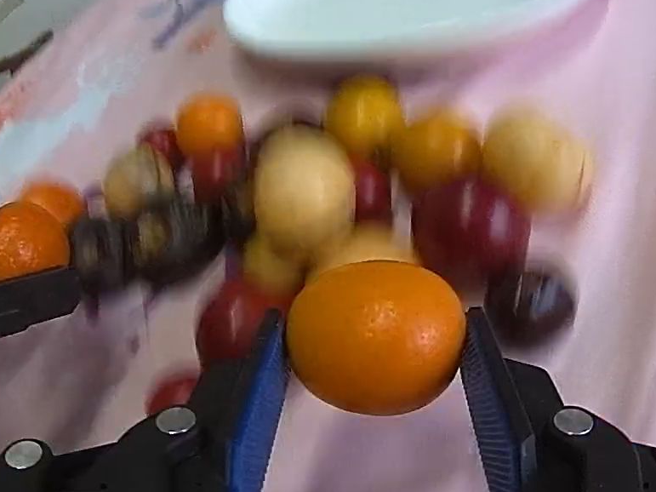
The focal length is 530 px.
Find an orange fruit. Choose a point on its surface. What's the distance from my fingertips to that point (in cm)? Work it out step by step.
Where the fingertips would meet: pixel (381, 334), depth ≈ 12.9 cm
Orange fruit: pixel (376, 338), depth ≈ 10.2 cm
Forward = object depth - fingertip depth = 10.2 - 12.9 = -2.7 cm
Right of the fingertips ≈ -0.1 cm
Down from the fingertips ≈ -0.7 cm
Distance = sqrt(forward^2 + right^2 + down^2) = sqrt((-2.7)^2 + (-0.1)^2 + (-0.7)^2) = 2.8 cm
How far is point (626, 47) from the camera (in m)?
0.255
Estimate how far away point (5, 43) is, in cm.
109.9
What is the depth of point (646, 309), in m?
0.156
